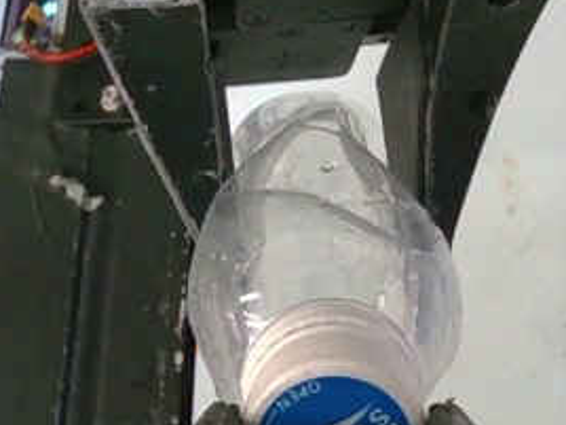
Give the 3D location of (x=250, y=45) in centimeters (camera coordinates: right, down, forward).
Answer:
(-0.7, -3.9, 22.5)

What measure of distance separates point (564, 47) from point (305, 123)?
0.348 meters

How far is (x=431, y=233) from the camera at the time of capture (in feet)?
0.625

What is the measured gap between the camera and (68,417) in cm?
45.9

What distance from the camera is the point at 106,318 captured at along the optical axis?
47.9 cm

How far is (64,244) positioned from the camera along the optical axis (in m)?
0.498

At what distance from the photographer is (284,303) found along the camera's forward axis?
170 millimetres

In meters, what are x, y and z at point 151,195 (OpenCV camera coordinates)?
(-0.071, -0.008, 0.506)

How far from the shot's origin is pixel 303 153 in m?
0.203

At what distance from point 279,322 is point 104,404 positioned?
0.332 metres

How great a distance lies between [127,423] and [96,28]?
1.050 ft

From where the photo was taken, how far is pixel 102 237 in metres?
0.499

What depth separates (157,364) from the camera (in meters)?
0.466

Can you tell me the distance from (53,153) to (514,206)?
25.5 centimetres

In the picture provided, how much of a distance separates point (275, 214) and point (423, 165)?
0.043m

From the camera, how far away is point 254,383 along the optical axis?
0.139m

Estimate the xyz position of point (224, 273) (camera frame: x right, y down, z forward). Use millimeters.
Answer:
(-11, 13, 185)
